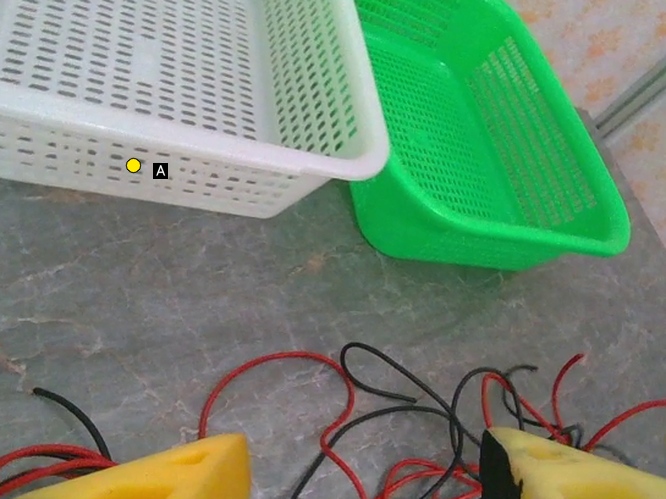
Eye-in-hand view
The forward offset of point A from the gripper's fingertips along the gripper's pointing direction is 187 mm.
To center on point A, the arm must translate left.
